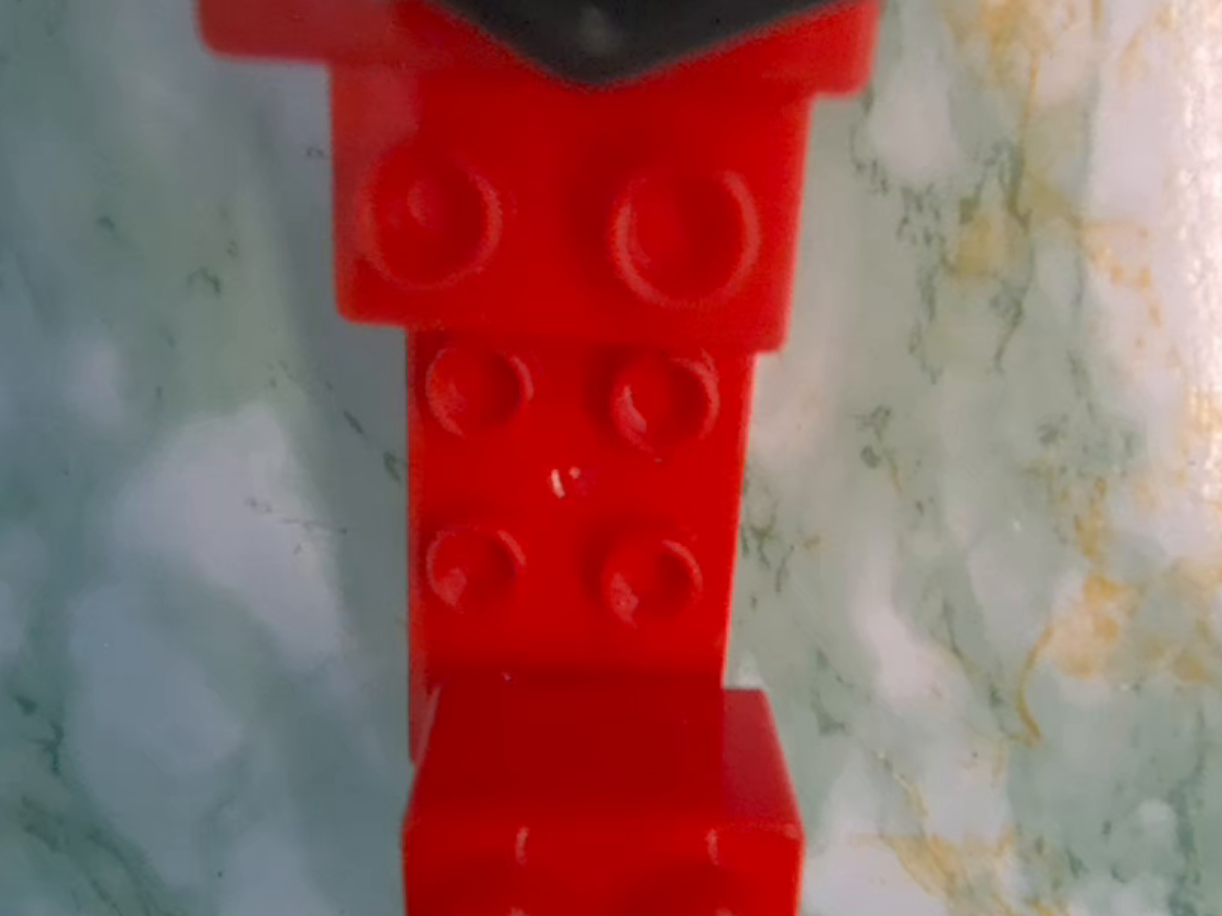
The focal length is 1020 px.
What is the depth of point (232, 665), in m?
0.148
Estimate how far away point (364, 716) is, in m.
0.149
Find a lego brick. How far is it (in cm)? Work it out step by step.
Position in the image: (603, 824)
Edges: (403, 842), (801, 847)
Apparent size = √((801 - 403)² + (847 - 842)²) = 398 px
Physical size ≈ 2.9 cm
Depth = focal length × physical size / apparent size = 1020 × 2.9 / 398 = 7.4 cm
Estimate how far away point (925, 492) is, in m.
0.132
